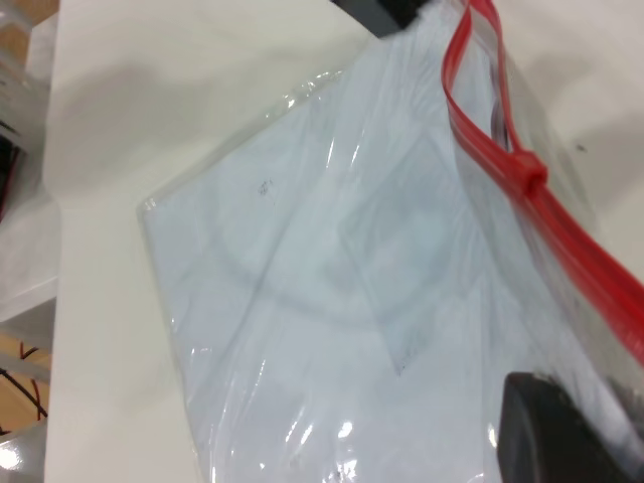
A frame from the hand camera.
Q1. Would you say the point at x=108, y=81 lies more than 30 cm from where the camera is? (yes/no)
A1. Yes

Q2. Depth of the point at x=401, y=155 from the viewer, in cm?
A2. 31.4 cm.

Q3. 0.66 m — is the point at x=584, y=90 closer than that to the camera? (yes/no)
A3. Yes

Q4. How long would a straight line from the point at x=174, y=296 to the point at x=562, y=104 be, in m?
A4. Straight line: 0.223 m.

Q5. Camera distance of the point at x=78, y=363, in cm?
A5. It's about 35.8 cm away.

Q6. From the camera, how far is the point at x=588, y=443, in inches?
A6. About 3.8 in.

